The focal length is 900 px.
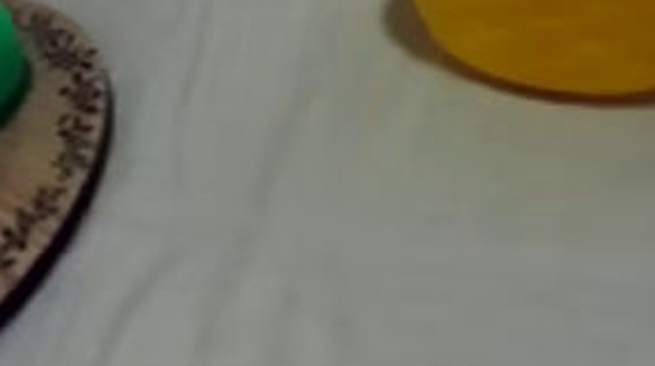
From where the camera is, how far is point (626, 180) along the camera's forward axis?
35.1 cm

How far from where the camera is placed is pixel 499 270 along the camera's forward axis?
32.7 cm

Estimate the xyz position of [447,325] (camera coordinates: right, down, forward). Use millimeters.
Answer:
(42, 51, 313)

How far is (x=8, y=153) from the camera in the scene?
411 millimetres

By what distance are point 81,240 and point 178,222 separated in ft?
0.14

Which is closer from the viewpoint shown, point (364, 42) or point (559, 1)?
point (559, 1)

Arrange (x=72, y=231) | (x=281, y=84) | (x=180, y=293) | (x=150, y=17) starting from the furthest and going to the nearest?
1. (x=150, y=17)
2. (x=281, y=84)
3. (x=72, y=231)
4. (x=180, y=293)

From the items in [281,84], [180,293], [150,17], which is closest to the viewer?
[180,293]

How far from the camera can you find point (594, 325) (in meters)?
0.30

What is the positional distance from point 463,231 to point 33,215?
0.18 metres

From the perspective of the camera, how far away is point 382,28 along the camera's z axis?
1.463 ft

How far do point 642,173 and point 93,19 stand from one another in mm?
311

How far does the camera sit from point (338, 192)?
0.37 m

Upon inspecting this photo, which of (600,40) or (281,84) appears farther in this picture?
(281,84)

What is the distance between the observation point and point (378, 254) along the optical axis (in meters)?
0.34

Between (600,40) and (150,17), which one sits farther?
(150,17)

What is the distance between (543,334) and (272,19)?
9.30 inches

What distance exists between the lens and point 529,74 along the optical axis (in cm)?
38.6

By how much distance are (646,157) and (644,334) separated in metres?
0.09

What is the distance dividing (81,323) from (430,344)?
135mm

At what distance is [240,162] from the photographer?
1.275 feet

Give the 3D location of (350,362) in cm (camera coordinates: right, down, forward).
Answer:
(0.8, 6.2, 30.8)

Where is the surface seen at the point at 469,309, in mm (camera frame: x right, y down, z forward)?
(51, 45, 317)
